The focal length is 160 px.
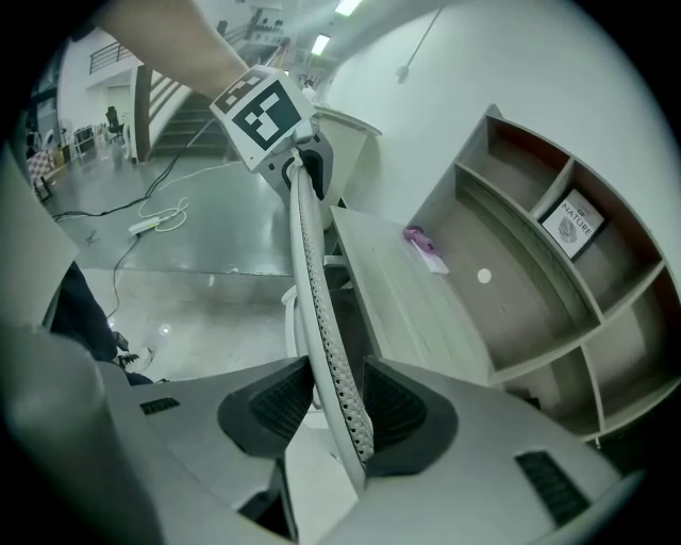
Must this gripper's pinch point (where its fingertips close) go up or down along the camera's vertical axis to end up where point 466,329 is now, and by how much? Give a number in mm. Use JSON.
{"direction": "down", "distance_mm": 116}

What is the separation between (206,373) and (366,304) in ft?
2.944

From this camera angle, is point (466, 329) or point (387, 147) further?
point (387, 147)

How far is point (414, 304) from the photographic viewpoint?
39.0 cm

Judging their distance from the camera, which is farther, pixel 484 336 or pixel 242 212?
pixel 242 212

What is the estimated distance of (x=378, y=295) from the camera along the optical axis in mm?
365

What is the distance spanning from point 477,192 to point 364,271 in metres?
0.542

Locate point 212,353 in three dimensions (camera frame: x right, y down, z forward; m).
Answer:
(-0.686, 0.418, 0.666)

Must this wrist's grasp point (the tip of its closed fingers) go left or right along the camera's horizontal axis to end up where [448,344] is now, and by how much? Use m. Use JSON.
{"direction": "right", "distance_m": 0.282}

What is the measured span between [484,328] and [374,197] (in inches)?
40.29

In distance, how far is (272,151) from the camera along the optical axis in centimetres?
14.7

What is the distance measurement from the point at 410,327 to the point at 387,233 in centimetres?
37.0

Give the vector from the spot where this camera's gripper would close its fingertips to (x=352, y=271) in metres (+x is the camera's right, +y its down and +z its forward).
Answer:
(0.036, -0.061, 0.279)

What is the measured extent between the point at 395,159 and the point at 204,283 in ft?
4.398

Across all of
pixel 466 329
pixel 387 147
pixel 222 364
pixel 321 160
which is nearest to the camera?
pixel 321 160

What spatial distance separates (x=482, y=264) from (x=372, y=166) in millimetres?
1054

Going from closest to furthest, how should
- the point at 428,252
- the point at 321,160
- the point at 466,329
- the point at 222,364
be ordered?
the point at 321,160 → the point at 466,329 → the point at 428,252 → the point at 222,364

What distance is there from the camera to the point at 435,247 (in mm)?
620

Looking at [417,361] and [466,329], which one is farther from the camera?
[466,329]

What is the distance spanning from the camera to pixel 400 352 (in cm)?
28.9

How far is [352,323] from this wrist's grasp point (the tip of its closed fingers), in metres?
0.564

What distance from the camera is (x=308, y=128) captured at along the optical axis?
13.9 centimetres

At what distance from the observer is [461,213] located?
1.732 feet

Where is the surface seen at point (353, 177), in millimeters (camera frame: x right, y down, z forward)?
(120, -917, 1352)

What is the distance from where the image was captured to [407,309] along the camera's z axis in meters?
0.371

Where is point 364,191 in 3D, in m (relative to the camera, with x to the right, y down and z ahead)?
(0.188, -0.678, 1.189)

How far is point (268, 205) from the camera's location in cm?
115.5
